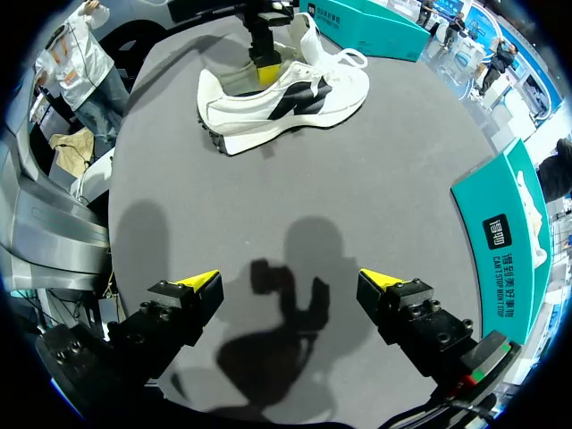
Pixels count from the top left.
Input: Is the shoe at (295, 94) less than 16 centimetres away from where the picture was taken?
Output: No
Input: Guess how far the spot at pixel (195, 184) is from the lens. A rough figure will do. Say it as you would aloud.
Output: Twenty-five centimetres
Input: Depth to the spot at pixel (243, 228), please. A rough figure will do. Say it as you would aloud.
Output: Twenty-three centimetres
